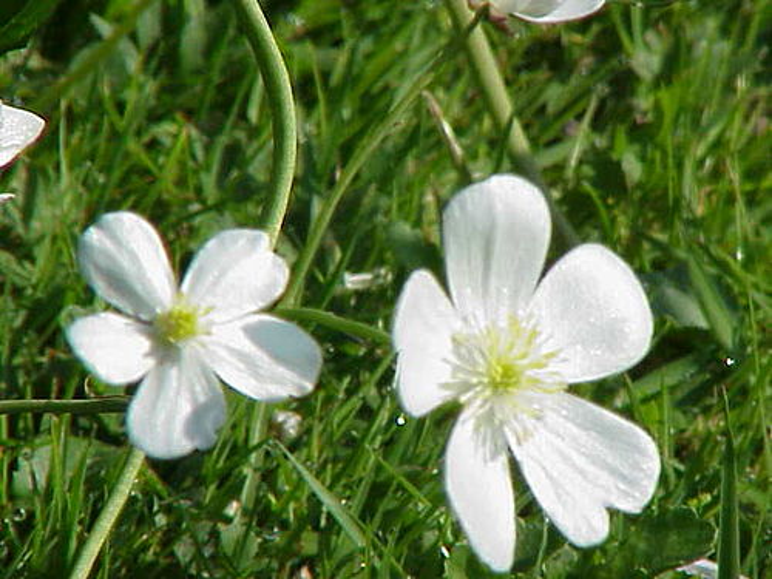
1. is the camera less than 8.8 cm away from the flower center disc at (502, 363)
no
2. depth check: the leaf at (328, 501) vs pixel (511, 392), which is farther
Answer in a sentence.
Comparing how far the leaf at (328, 501) and pixel (511, 392) are from the camera, the farther is the leaf at (328, 501).
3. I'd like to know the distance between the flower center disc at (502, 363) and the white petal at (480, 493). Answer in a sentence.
The vector from the flower center disc at (502, 363) to the white petal at (480, 493) has a length of 1.1 cm.
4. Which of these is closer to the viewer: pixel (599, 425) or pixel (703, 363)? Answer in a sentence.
Between pixel (599, 425) and pixel (703, 363), the lens is nearest to pixel (599, 425).
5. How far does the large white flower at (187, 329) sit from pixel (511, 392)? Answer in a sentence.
In the real scene, pixel (511, 392) and the large white flower at (187, 329) are separated by 2.3 cm, point to point.
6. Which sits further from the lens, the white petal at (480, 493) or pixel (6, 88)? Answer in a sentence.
Of the two, pixel (6, 88) and the white petal at (480, 493), the farther is pixel (6, 88).
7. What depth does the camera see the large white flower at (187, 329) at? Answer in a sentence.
The large white flower at (187, 329) lies at roughly 12.9 cm from the camera.
